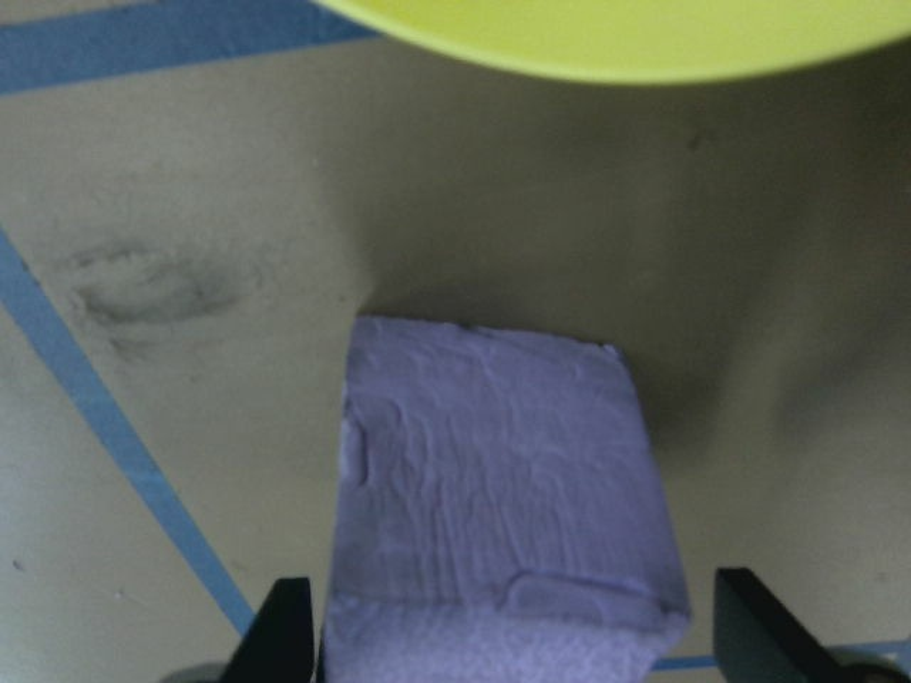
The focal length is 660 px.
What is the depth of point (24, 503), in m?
0.181
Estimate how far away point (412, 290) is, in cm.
13.5
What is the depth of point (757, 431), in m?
0.165
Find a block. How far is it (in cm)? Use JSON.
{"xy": [498, 493], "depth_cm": 11.1}
